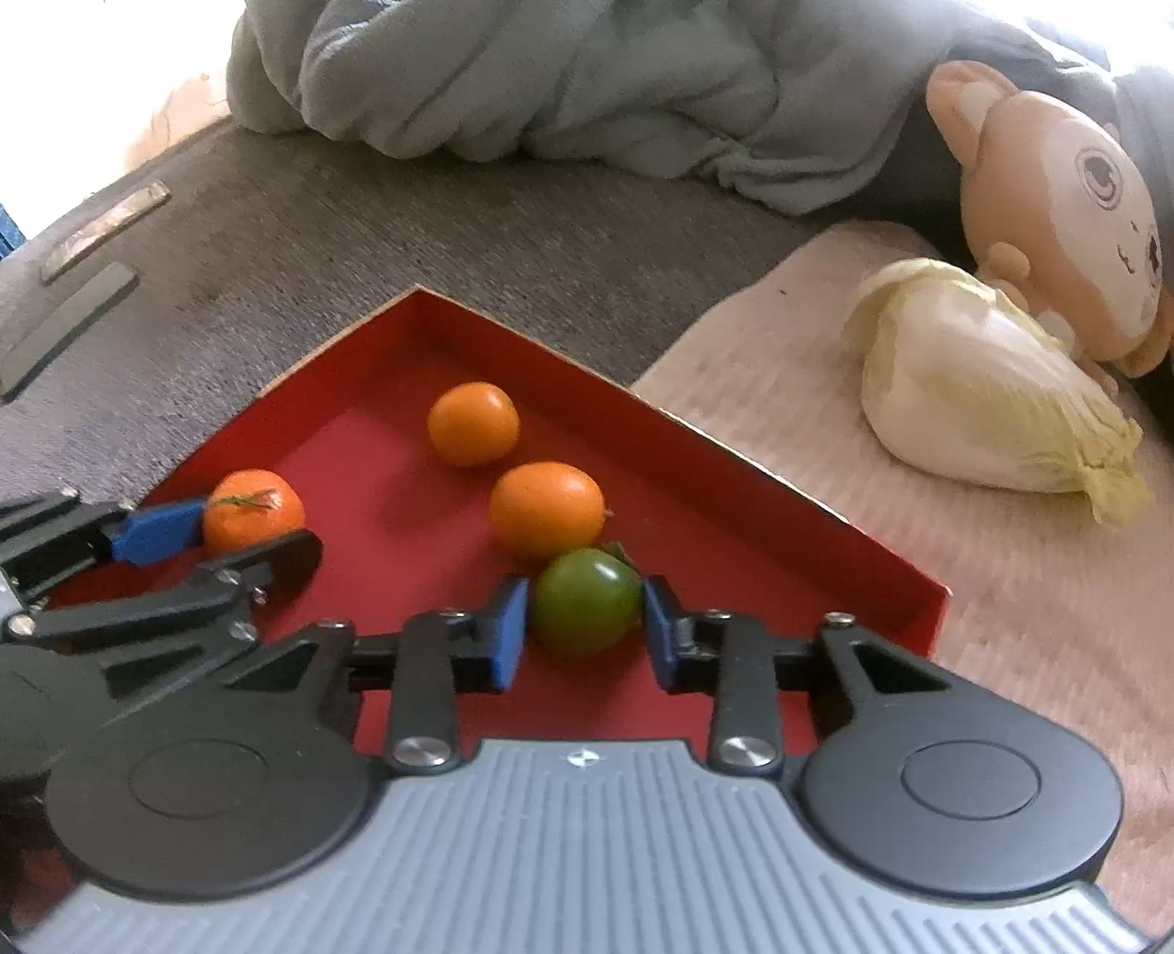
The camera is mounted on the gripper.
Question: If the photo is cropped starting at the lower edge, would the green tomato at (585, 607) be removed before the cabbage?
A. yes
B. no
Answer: A. yes

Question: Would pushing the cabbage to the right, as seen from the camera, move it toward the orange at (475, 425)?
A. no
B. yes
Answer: A. no

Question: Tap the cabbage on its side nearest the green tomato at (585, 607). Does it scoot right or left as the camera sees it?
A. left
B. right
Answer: B. right

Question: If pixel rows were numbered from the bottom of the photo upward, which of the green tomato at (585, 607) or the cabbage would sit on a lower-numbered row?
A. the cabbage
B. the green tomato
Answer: B. the green tomato

